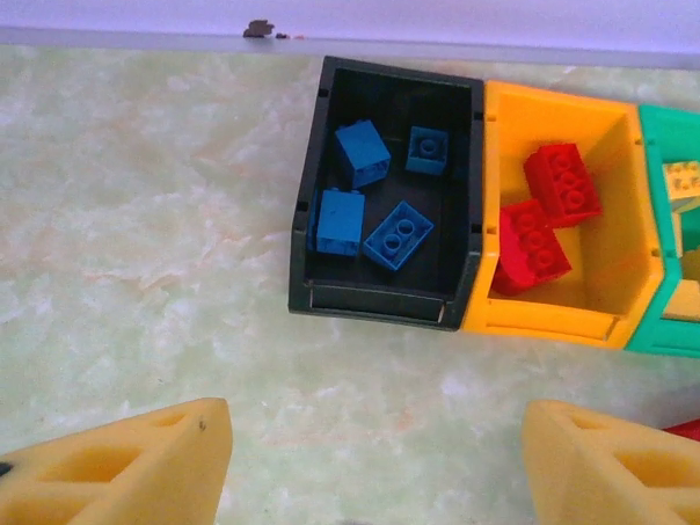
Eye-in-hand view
Q: Which side edge of the image does the yellow brick seen at (688, 187) fail to be nearer to than the blue brick seen at (402, 231), right or left?
A: left
Q: Which way should I push the blue brick seen at (402, 231) to get it closer to the yellow brick seen at (688, 187): left or right, from the camera's view?
A: right
